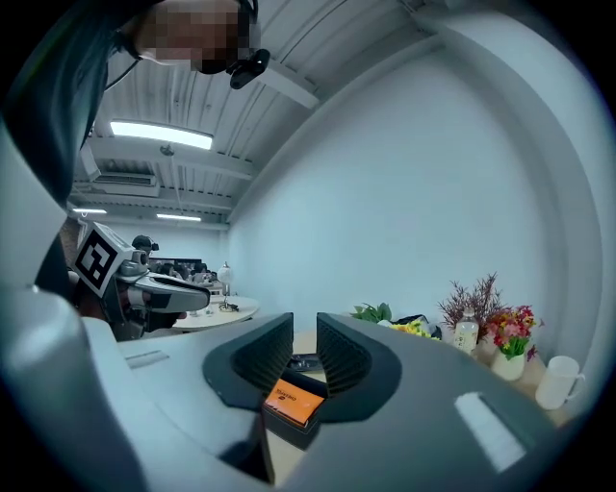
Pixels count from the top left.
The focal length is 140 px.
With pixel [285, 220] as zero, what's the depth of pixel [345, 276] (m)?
approximately -0.645m
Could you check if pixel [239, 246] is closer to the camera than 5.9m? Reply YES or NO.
YES
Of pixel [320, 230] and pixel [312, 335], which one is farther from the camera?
pixel [320, 230]
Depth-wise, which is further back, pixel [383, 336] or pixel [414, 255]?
pixel [414, 255]
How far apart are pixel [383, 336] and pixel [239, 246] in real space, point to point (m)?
approximately 3.348m
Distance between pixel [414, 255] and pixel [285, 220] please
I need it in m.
approximately 1.329m
